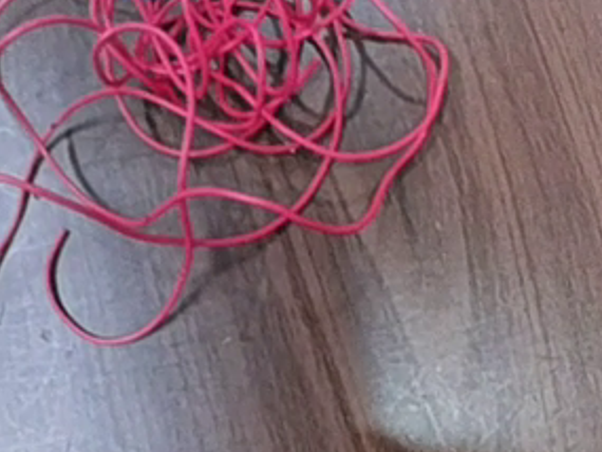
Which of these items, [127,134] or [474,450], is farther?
[127,134]

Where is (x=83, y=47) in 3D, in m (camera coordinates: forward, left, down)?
(0.216, 0.068, -0.057)

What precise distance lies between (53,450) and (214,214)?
0.084 metres

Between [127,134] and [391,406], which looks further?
[127,134]

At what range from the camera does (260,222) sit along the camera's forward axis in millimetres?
201

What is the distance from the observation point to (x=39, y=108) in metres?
0.214

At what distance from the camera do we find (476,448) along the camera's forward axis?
0.185 m

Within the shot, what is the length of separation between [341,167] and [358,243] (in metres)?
0.022

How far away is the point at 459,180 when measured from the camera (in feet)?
0.652

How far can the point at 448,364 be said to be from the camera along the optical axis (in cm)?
19.0

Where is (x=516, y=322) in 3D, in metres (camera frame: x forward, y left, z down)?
(0.190, -0.059, 0.026)

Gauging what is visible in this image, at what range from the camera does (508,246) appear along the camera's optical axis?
0.637ft

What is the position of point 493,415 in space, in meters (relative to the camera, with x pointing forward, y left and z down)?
(0.186, -0.053, 0.051)

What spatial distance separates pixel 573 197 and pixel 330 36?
0.278 feet

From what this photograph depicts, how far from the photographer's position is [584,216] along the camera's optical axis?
0.194 m

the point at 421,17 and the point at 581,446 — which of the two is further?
the point at 421,17

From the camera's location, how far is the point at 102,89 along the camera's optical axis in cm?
21.3

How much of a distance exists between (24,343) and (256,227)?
0.077 m

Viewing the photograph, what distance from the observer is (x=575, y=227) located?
193 mm

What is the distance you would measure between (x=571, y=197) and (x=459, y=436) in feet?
0.239

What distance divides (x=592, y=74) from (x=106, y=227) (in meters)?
0.152
